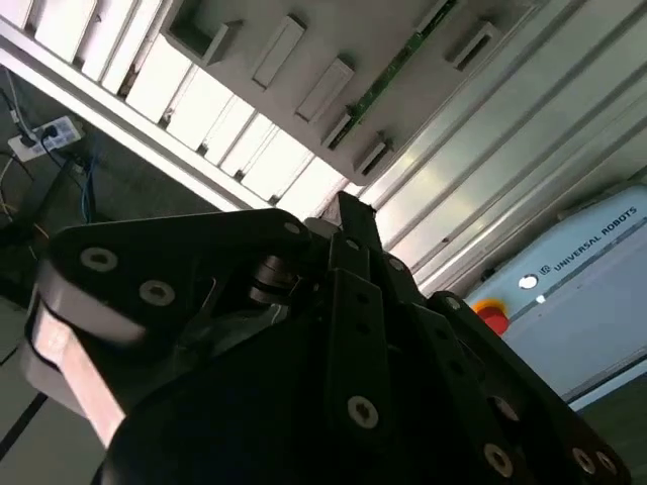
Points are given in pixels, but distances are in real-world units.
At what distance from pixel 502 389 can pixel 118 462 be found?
9.0 cm

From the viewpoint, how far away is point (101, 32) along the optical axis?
31.8 cm

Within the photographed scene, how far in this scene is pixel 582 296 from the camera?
387mm

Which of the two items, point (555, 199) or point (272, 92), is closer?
point (272, 92)

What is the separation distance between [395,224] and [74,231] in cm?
34.0

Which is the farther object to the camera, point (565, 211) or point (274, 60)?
point (565, 211)

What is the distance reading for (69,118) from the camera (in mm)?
1181

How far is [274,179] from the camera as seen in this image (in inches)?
14.81

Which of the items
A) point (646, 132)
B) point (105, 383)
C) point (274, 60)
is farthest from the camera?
point (646, 132)

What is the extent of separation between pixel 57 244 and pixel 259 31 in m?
0.28

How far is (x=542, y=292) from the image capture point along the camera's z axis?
1.243ft

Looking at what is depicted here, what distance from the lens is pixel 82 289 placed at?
0.07 m

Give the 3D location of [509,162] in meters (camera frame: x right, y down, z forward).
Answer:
(0.167, -0.069, 0.356)

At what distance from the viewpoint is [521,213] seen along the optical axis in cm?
38.0

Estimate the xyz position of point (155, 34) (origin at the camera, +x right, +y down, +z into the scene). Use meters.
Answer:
(-0.134, -0.165, 0.319)

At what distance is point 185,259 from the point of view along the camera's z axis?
87mm

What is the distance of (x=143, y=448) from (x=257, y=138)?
32.7 centimetres

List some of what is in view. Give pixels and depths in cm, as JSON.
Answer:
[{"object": "thin green strip", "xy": [389, 71], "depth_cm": 30.5}]
